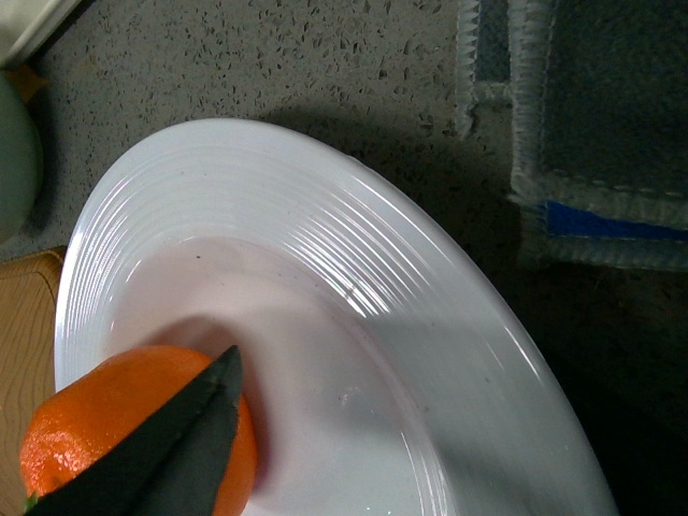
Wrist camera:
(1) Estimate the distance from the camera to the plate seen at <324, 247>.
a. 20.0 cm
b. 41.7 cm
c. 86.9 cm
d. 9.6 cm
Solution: d
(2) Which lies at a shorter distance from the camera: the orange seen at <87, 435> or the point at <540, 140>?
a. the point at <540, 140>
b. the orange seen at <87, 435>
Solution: a
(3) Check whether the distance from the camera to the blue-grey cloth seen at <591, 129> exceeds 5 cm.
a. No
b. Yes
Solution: b
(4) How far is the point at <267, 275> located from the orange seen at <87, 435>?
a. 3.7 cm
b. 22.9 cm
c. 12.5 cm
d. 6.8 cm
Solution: d
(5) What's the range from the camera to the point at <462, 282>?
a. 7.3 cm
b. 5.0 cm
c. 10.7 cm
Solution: a
